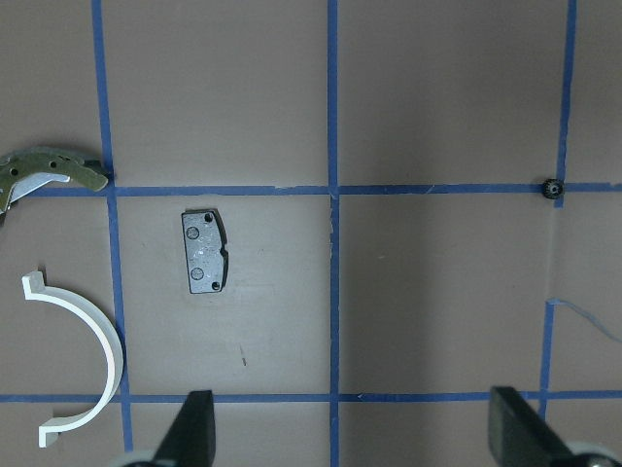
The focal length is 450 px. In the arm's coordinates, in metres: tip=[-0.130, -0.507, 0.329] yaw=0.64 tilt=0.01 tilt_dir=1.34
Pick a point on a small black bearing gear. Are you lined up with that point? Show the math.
Small black bearing gear: at (551, 187)
Going straight down, the gripper lands at: (325, 254)
Offset right in the picture ≈ 0.239 m
Offset up in the picture ≈ 0.069 m
Picture right, in the arm's axes = (cos(yaw), sin(yaw)) = (cos(0.64), sin(0.64)) = (0.802, 0.597)
Picture up, in the arm's axes = (-sin(yaw), cos(yaw)) = (-0.597, 0.802)
Move = offset right * picture right + offset up * picture up = 0.239 * (0.802, 0.597) + 0.069 * (-0.597, 0.802) = (0.150, 0.198) m
New position = tip + move = (-0.130, -0.507) + (0.150, 0.198) = (0.020, -0.309) m
Length of the move = sqrt(0.150^2 + 0.198^2) = 0.248 m
Lined up (within 0.02 m)? 0.248 >= 0.02, so no
